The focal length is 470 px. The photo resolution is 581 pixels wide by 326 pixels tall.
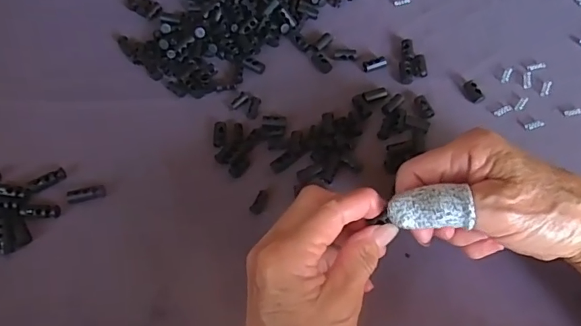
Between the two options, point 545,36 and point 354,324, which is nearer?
point 354,324

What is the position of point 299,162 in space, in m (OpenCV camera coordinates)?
(0.007, -0.001, 0.342)

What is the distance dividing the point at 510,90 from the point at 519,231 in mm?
164

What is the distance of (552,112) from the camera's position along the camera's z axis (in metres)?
0.359

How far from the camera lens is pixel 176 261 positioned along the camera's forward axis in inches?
12.43

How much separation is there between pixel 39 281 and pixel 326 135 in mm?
219

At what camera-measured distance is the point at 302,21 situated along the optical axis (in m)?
0.397

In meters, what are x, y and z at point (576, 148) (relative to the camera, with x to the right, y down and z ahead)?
(0.215, -0.011, 0.348)

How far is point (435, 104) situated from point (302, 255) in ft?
0.601

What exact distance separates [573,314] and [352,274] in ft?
0.503

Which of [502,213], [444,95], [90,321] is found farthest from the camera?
[444,95]

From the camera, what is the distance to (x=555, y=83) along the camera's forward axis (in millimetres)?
369

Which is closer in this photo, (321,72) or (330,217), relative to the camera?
(330,217)

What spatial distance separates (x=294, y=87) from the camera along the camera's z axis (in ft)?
1.219

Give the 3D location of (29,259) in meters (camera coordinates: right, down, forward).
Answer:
(-0.176, 0.065, 0.323)

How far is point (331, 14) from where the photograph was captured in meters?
0.401

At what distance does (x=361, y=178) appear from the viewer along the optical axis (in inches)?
13.40

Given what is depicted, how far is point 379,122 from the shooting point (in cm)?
35.5

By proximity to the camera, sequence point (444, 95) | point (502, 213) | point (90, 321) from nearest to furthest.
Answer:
point (502, 213) < point (90, 321) < point (444, 95)

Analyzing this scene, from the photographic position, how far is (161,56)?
0.383m

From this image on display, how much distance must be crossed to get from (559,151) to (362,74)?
0.159 m

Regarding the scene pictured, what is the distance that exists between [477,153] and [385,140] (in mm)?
95

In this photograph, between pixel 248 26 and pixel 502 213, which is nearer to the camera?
pixel 502 213
